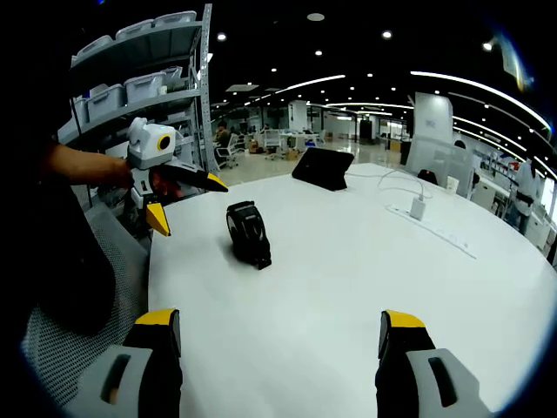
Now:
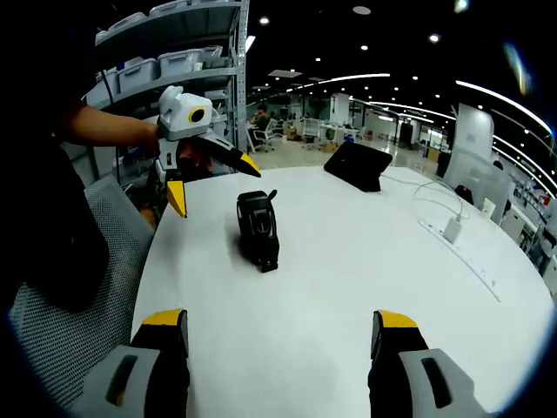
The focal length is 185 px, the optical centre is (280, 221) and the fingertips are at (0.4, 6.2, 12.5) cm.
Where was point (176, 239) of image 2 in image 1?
[172, 255]
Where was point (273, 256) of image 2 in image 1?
[266, 254]
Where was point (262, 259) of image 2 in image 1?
[258, 259]
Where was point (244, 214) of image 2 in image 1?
[237, 222]
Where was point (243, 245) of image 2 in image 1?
[236, 250]
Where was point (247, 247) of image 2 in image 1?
[241, 251]
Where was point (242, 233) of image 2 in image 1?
[233, 240]
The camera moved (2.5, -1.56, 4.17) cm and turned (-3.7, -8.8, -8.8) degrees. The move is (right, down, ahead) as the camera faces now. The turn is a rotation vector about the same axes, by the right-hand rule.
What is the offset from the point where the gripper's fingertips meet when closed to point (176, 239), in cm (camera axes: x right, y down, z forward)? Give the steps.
Match in image 1: (172, 255)
Lens distortion: too large to triangulate
Depth ~ 30.1 cm
Right of the camera ~ -19.2 cm
Down from the camera ~ 3.3 cm
From the fingertips = (right, down, depth) - fingertips = (-19.2, 3.3, 30.1) - (0.4, 6.2, 12.5) = (-19.6, -2.9, 17.6) cm
Would closing now pinch that exact spot? no
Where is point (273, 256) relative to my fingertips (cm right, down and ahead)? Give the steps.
Match in image 1: (266, 254)
Lens distortion: small
Without the rotation = (266, 254) rotated by (3.7, 8.8, 8.8) degrees = (290, 241)
Disparity in x = 290 - 273 = 17 px
Pixels from centre = 290 - 280 = 10 px
Depth = (focal length * move right - pixels from centre * move ahead) / disparity = (185 * 2.5 - 10 * 4.17) / 17 = (462.5 - 41.7) / 17 = 420.8 / 17 = 24.8 cm
Right of the camera = (x - centre x) * depth / focal length = (273 - 280) * 24.8 / 185 = -0.9 cm
Down from the camera = (y - centre y) * depth / focal length = (256 - 221) * 24.8 / 185 = 4.7 cm
From the fingertips = (right, down, depth) - fingertips = (-0.9, 4.7, 24.8) - (0.4, 6.2, 12.5) = (-1.3, -1.5, 12.3) cm
Would closing now pinch that exact spot? no
